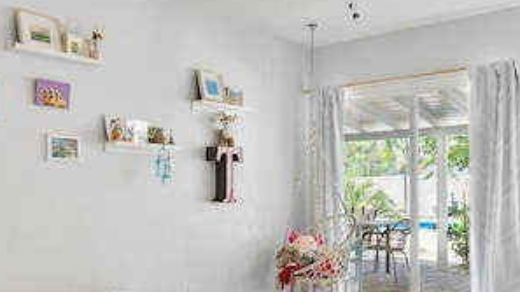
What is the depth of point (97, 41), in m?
3.570
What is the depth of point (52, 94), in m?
3.371
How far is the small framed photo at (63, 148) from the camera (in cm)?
344.1
